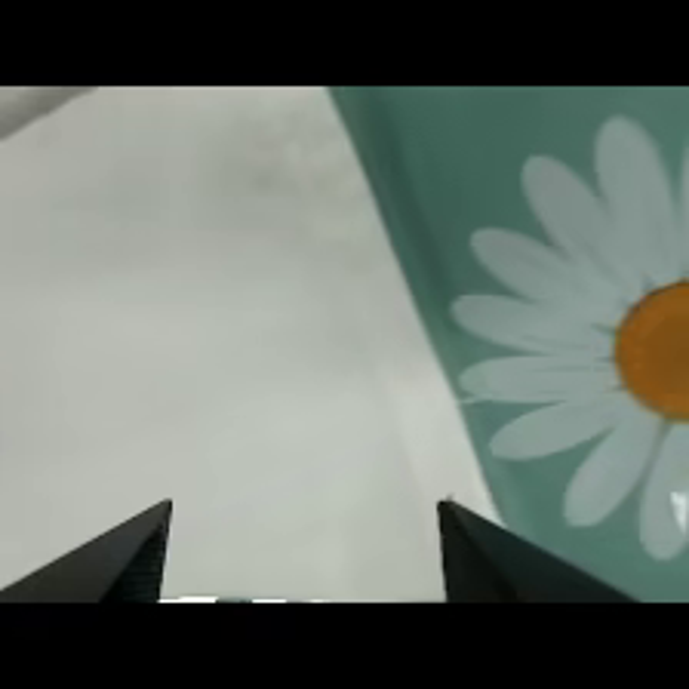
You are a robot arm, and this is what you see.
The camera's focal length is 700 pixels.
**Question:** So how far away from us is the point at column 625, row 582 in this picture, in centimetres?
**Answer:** 22.7 centimetres

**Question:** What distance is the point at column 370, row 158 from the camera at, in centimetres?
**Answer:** 20.6 centimetres

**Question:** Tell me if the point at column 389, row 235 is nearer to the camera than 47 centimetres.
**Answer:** yep

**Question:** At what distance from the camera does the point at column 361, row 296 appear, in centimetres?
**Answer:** 22.5 centimetres

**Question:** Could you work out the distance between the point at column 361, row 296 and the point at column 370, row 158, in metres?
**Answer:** 0.043 metres

